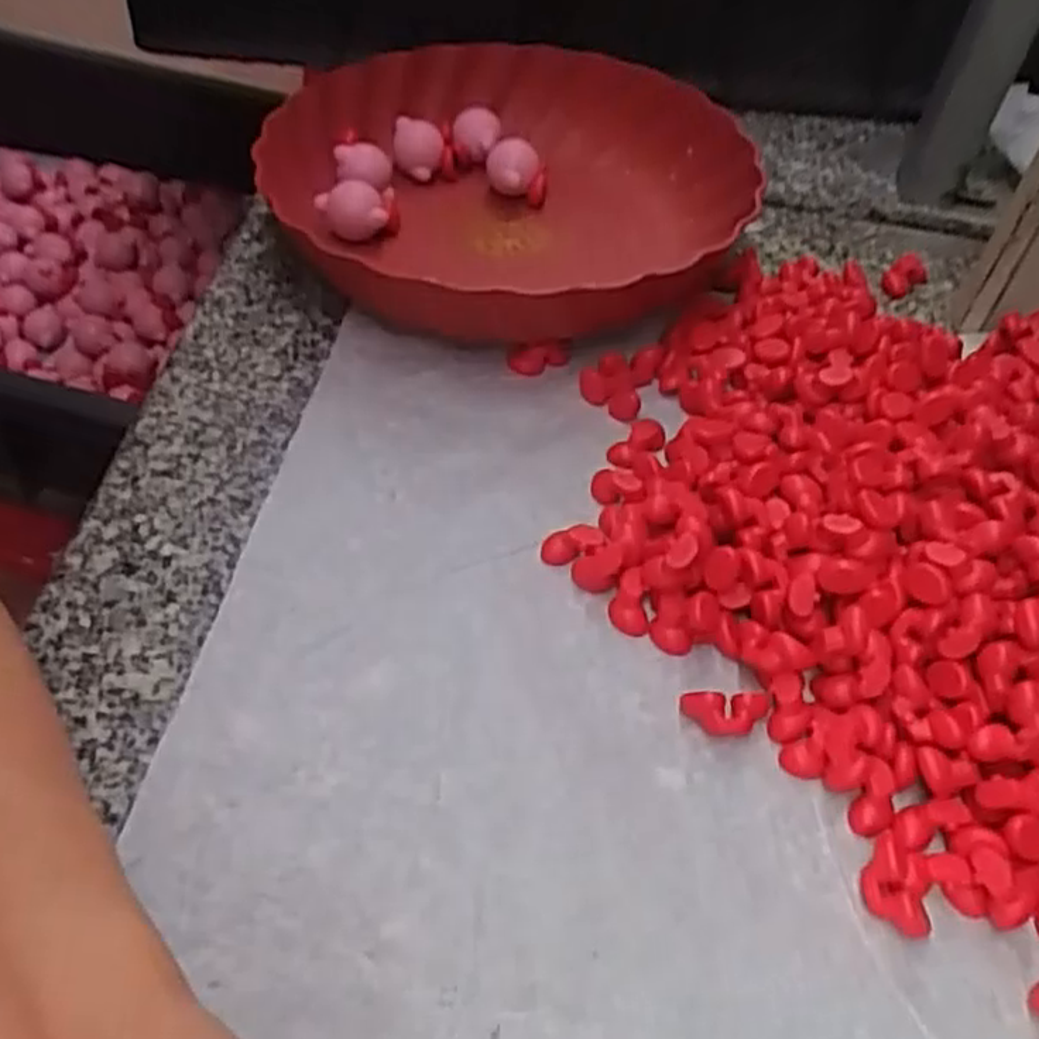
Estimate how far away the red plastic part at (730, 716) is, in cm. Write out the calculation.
Endpoints: (679, 707), (770, 707)
Physical size ≈ 3.2 cm
Apparent size = 770 − 679 = 91 px
Focal length ≈ 980 px
Depth = focal length × physical size ÷ apparent size = 980 × 3.2 ÷ 91 = 34.5 cm
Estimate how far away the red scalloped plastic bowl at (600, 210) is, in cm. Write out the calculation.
Endpoints: (256, 191), (763, 191)
Physical size ≈ 26.1 cm
Apparent size = 763 − 256 = 507 px
Depth = focal length × physical size ÷ apparent size = 980 × 26.1 ÷ 507 = 50.4 cm
